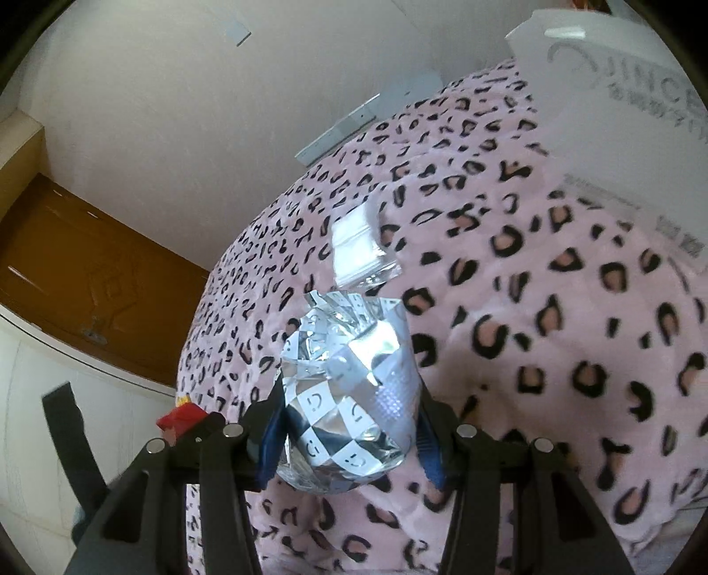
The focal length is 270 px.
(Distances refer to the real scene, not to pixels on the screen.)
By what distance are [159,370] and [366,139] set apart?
1641mm

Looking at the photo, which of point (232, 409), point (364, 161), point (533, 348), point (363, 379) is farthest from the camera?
point (364, 161)

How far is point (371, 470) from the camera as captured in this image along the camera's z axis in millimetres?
84

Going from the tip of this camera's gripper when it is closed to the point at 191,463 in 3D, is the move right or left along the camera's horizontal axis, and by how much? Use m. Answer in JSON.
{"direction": "left", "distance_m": 0.050}

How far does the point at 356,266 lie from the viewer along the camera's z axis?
0.30 m

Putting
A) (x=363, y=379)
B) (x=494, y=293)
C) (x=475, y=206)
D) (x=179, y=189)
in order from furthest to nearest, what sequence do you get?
(x=179, y=189)
(x=475, y=206)
(x=494, y=293)
(x=363, y=379)

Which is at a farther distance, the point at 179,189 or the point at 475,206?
the point at 179,189

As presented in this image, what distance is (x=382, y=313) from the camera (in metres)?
0.10

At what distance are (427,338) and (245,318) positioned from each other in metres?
0.34

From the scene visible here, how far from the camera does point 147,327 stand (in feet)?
4.44

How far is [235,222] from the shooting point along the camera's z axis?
1.50 m

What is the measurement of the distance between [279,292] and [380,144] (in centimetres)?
33.2

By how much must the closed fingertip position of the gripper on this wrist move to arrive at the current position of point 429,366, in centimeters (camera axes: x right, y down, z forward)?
(7.1, 1.7, 10.1)

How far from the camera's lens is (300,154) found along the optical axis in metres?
1.15

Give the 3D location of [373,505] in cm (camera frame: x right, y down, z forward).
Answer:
(2.3, 18.6, 20.4)

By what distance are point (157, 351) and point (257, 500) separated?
1.51 m

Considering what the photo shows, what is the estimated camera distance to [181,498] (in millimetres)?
56

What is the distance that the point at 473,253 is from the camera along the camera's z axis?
24.0 centimetres

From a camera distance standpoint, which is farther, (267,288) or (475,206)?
(267,288)

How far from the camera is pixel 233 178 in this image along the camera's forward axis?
48.72 inches

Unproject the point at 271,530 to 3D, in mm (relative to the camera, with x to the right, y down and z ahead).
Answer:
(-103, 299, 259)

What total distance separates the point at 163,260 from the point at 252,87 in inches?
51.42

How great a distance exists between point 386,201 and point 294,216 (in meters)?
0.26

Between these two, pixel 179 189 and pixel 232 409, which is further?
pixel 179 189

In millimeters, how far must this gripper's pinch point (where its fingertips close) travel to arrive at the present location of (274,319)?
300

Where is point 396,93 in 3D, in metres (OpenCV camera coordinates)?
(0.175, -0.777, 0.759)

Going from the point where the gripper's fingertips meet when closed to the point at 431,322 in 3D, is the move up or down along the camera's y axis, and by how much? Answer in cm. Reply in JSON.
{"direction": "up", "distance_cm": 2.2}
